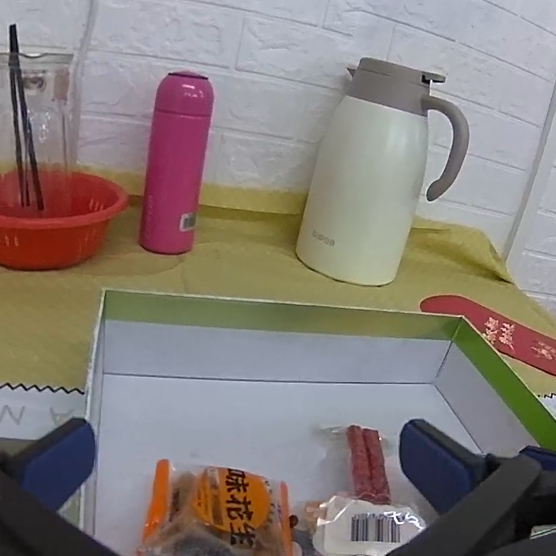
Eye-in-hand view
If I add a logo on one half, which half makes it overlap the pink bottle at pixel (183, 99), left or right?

left

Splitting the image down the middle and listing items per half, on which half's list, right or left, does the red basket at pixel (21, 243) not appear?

right

